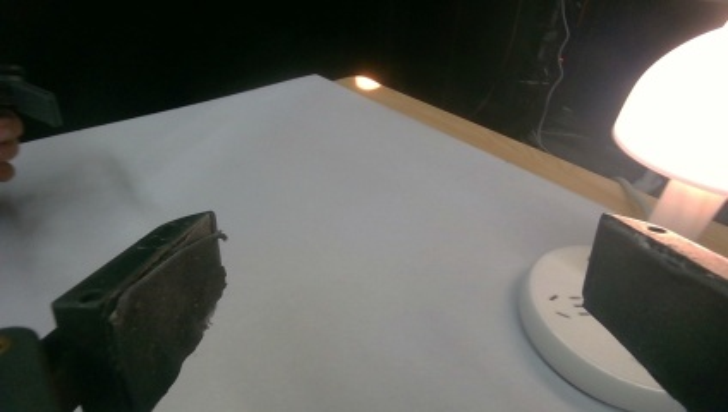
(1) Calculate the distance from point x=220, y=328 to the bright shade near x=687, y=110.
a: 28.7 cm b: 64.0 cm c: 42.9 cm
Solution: a
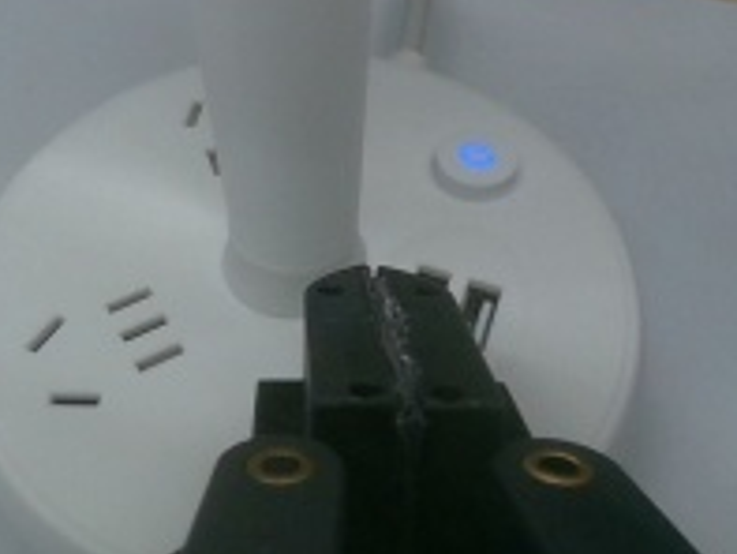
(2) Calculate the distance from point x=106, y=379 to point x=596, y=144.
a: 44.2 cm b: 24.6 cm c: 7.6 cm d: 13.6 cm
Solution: d
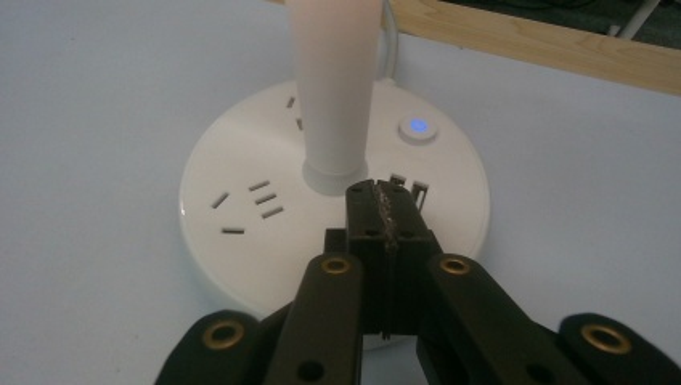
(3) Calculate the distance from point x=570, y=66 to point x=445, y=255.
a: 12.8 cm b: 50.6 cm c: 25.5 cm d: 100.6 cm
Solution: c
